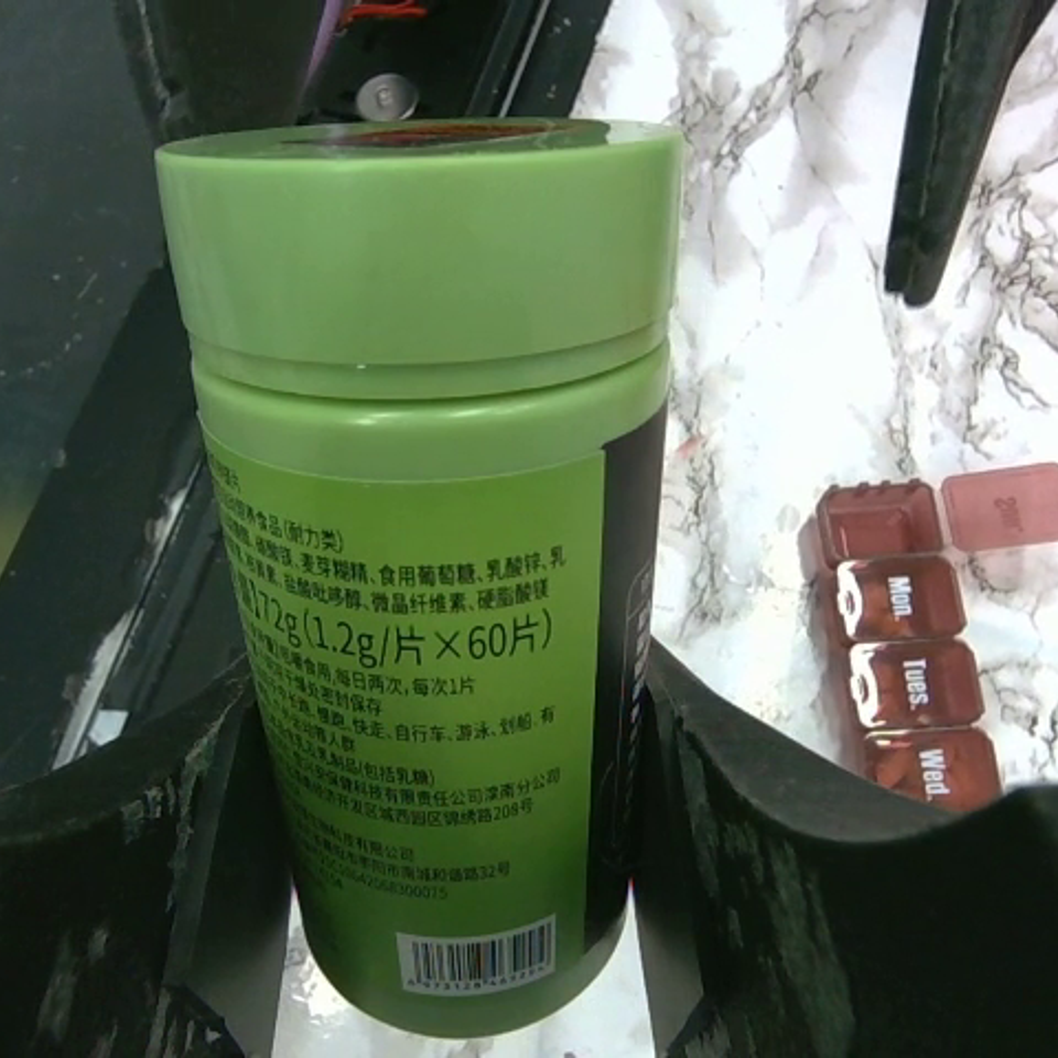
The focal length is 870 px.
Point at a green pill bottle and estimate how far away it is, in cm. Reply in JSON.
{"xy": [428, 552], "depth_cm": 7.6}
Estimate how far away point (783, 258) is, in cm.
36.2
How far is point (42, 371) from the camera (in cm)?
38.0
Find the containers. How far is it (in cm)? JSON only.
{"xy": [909, 651], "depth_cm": 28.3}
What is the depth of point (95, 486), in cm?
35.9
